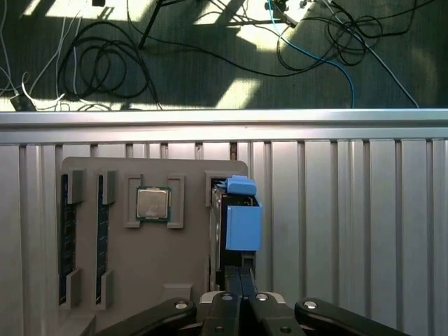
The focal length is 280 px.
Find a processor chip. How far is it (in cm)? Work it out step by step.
Position in the image: (152, 199)
Opposite edges: (153, 187), (153, 220)
Apparent size = 220 - 187 = 33 px
True size: about 3.6 cm
Depth = focal length * true size / apparent size = 280 * 3.6 / 33 = 30.5 cm
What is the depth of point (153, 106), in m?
1.15
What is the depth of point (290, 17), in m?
1.16
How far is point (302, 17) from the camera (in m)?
1.16
